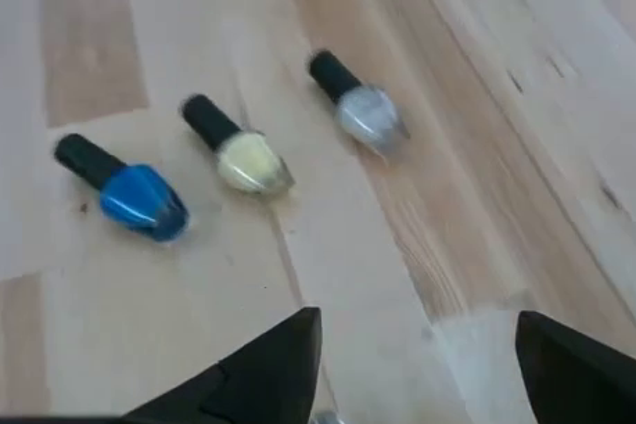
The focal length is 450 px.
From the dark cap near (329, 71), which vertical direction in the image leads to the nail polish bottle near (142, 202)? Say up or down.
Down
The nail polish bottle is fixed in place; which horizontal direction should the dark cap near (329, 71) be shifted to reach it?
Left
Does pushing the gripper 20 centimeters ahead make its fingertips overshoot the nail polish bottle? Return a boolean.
True
